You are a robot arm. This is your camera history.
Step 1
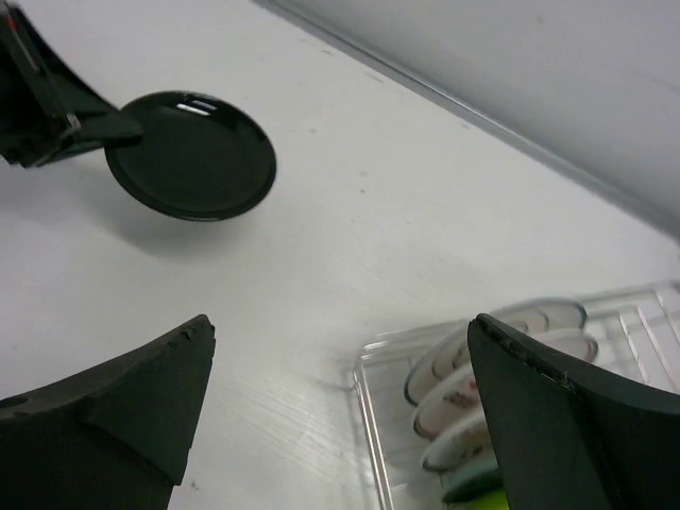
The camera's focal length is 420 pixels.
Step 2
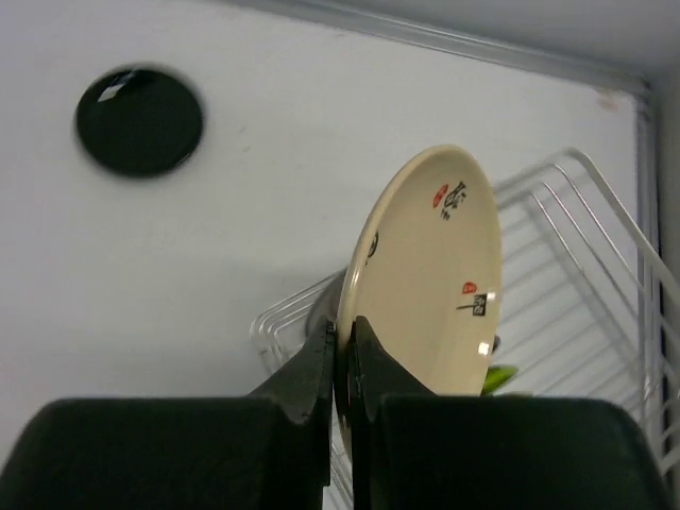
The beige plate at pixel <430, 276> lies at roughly 199 millimeters from the camera.
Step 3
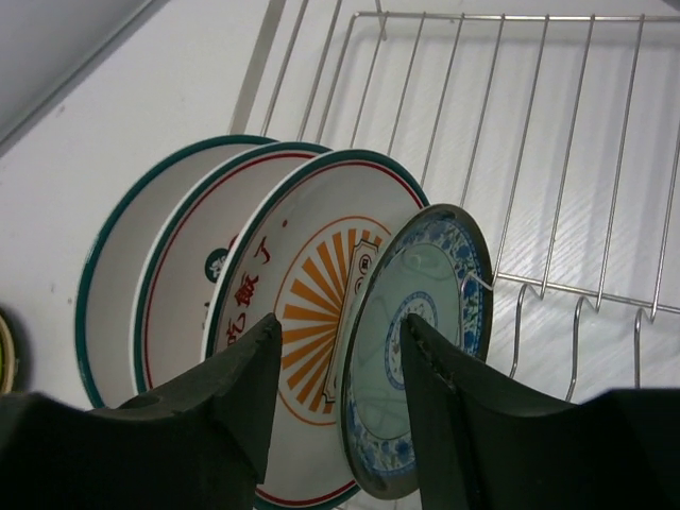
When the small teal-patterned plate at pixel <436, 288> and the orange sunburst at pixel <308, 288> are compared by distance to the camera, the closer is the orange sunburst.
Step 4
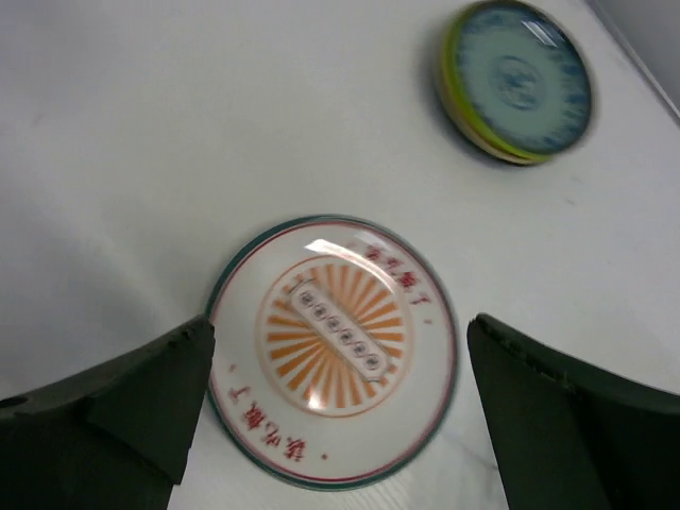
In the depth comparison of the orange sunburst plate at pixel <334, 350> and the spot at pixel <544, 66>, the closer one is the orange sunburst plate at pixel <334, 350>.
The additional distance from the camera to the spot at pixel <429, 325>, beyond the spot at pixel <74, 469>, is 246 millimeters.
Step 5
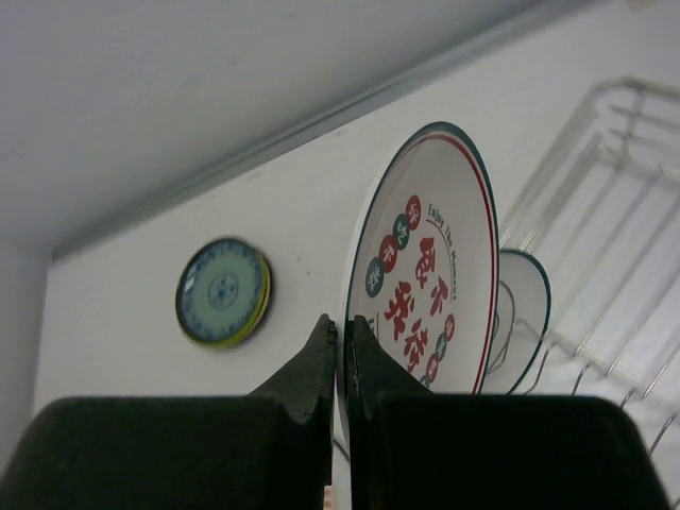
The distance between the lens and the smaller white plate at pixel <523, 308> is 430 millimeters.
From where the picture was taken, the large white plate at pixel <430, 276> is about 202 millimeters away.
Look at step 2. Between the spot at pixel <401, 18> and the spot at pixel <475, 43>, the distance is 114 millimeters.
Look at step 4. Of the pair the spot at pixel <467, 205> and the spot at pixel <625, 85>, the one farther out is the spot at pixel <625, 85>.
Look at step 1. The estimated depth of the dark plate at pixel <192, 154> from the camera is 402 millimeters.
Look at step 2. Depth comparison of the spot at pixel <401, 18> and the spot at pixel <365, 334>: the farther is the spot at pixel <401, 18>.
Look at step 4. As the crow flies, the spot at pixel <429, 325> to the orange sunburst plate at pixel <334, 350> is 77 millimeters.
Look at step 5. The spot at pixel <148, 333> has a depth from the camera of 634 millimeters.
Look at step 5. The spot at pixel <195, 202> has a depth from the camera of 683 millimeters.
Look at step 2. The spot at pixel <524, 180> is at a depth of 552 millimeters.
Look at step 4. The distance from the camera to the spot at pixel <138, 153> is 273 millimeters.
